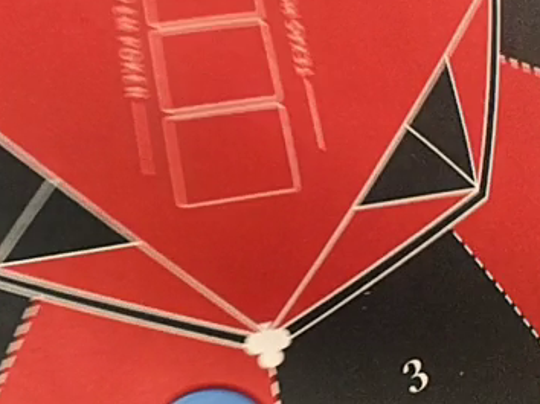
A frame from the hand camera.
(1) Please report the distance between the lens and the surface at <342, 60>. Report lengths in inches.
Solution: 8.4 in
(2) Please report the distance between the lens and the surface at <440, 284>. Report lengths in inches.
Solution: 8.2 in
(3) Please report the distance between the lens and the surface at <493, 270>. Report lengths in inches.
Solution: 8.4 in
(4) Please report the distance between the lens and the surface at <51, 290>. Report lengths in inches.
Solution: 7.1 in
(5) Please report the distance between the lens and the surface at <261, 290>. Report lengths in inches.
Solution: 7.7 in
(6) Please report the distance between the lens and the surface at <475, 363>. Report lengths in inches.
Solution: 8.1 in
